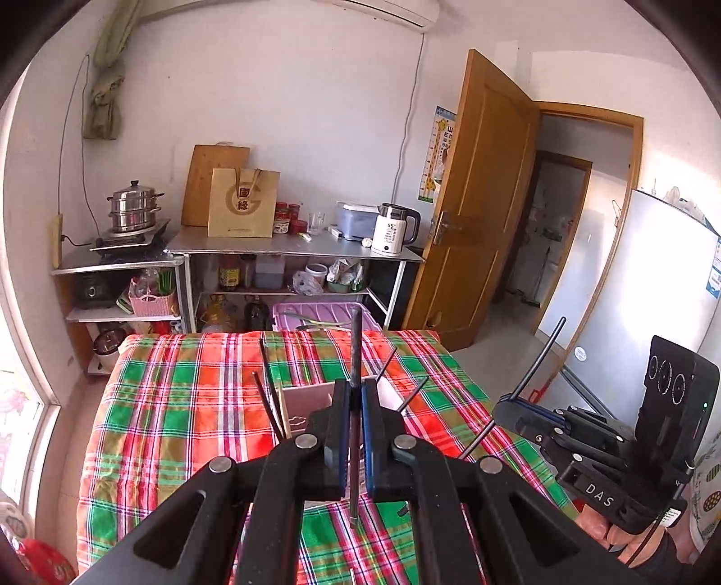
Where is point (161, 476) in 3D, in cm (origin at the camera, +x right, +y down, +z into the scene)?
(-27.1, 22.3, 26.1)

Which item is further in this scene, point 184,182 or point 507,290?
point 507,290

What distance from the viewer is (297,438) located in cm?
8.0

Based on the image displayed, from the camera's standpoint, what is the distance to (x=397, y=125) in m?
1.38

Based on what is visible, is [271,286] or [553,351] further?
[553,351]

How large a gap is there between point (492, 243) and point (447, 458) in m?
1.83

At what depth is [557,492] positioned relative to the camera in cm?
32.7

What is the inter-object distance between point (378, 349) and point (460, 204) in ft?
3.50

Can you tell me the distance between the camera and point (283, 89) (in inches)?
42.06

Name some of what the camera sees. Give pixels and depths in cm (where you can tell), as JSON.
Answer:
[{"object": "dark chopstick", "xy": [356, 342]}, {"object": "red-green-white plaid tablecloth", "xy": [180, 405], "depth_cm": 38.0}]

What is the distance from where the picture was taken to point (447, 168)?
1.18 meters

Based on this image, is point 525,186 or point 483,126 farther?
point 525,186

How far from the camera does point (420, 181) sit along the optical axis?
1.63 m

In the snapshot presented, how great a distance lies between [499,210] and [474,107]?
0.68 meters

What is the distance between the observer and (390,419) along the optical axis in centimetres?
9.2

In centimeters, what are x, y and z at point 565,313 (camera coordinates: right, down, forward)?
(212.6, -1.8, 225.2)

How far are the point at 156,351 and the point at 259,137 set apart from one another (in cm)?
124.4

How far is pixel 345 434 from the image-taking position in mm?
85
